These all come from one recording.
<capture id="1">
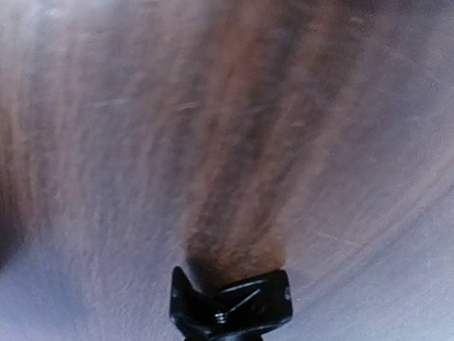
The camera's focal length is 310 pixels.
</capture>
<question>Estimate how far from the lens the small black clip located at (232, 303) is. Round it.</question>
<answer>7 centimetres</answer>
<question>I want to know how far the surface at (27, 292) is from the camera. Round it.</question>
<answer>10 centimetres</answer>
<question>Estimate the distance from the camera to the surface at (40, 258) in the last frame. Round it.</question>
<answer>8 centimetres</answer>
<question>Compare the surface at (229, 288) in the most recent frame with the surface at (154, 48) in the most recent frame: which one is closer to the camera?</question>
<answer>the surface at (154, 48) in the most recent frame</answer>
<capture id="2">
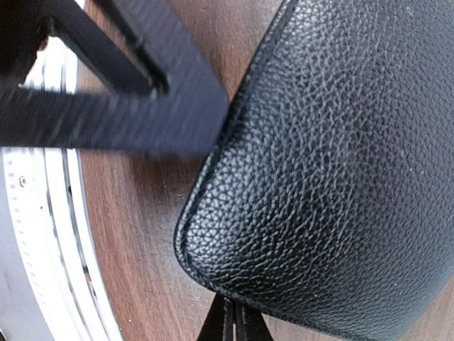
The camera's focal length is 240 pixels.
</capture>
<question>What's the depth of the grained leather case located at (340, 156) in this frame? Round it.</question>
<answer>7 centimetres</answer>
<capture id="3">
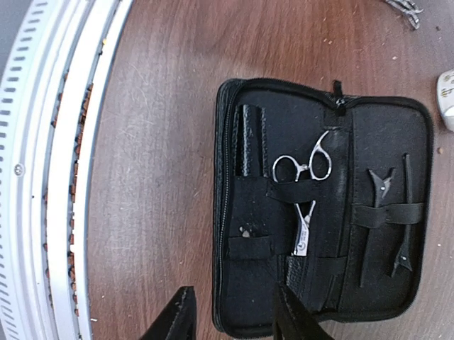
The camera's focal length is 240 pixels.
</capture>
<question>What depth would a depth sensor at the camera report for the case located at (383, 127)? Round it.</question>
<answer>19 centimetres</answer>
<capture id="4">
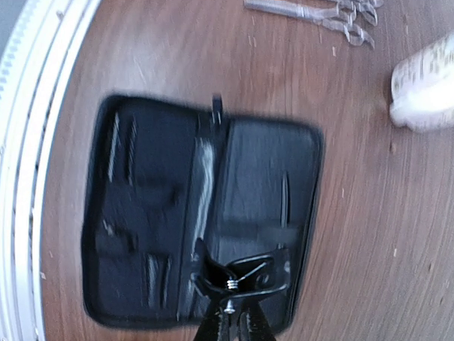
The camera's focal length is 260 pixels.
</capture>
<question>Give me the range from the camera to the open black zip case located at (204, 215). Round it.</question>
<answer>23 centimetres</answer>
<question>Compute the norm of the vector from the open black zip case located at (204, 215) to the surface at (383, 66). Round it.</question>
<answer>28 centimetres</answer>
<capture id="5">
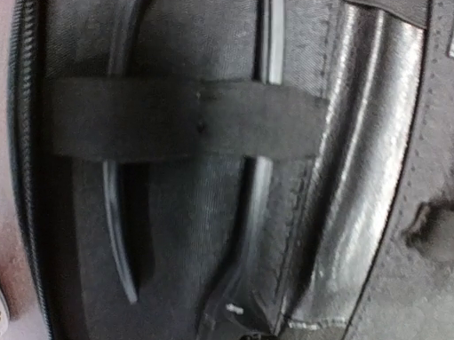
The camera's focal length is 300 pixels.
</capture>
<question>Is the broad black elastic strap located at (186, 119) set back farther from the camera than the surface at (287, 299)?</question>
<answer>no</answer>
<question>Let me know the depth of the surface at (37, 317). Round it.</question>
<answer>17 centimetres</answer>
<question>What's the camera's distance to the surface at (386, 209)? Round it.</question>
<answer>9 centimetres</answer>
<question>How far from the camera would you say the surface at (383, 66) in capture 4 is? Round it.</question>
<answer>26 centimetres</answer>
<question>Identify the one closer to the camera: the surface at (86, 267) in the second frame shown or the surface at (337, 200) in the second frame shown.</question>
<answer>the surface at (337, 200) in the second frame shown</answer>
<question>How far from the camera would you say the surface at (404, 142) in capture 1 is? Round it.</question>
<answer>4 centimetres</answer>
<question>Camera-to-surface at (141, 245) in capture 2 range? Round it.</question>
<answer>12 centimetres</answer>
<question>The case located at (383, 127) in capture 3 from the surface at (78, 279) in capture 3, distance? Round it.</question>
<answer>31 centimetres</answer>
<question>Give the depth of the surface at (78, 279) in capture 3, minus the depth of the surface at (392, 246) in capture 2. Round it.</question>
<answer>11 centimetres</answer>
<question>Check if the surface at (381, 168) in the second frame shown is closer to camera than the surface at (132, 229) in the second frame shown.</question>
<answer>yes</answer>
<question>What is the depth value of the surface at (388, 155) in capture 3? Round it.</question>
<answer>19 centimetres</answer>
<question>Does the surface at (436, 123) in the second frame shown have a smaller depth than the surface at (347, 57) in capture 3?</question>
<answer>yes</answer>
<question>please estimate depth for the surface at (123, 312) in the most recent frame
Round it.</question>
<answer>9 centimetres</answer>
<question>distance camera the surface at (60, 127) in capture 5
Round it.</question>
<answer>7 centimetres</answer>
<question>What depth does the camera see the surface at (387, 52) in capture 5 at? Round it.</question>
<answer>7 centimetres</answer>
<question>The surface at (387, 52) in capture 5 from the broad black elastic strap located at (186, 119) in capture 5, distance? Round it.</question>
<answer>6 centimetres</answer>
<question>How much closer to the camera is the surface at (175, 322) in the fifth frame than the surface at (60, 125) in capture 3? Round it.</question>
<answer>8 centimetres</answer>
